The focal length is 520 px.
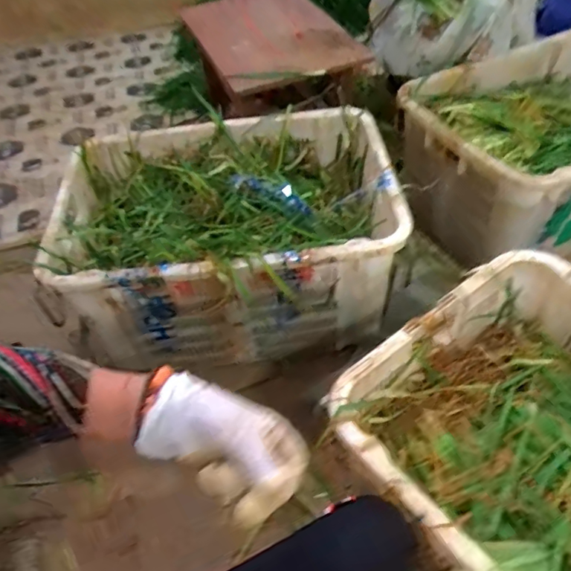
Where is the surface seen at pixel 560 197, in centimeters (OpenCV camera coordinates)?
(58.7, -18.8, 111.5)

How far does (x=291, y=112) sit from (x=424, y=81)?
1.192 ft

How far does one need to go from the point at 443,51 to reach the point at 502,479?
1211mm

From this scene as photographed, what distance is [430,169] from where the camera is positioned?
1.34 m

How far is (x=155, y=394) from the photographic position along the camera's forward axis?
1.363 feet

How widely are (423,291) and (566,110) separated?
0.59 metres

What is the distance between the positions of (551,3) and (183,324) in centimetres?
197.7

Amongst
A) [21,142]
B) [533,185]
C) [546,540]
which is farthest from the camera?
[21,142]

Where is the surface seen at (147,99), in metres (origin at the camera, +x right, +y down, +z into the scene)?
(-0.650, -0.877, 2.465)

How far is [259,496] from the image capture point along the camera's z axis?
0.36 m

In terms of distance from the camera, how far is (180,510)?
991 mm

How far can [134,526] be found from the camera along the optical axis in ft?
3.24

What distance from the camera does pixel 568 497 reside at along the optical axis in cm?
70.8

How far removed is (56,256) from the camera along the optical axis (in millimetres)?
971

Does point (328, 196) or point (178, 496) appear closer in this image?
point (178, 496)

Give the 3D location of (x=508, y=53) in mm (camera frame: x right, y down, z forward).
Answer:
(635, -660, 1492)

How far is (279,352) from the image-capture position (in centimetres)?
118.9

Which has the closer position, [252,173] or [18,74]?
[252,173]

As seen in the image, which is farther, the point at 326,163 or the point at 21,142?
the point at 21,142

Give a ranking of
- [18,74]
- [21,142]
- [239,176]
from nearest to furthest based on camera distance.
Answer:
1. [239,176]
2. [21,142]
3. [18,74]

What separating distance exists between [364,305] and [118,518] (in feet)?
2.10

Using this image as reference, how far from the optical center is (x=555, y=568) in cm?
64.5

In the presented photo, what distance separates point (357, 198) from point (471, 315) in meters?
0.41
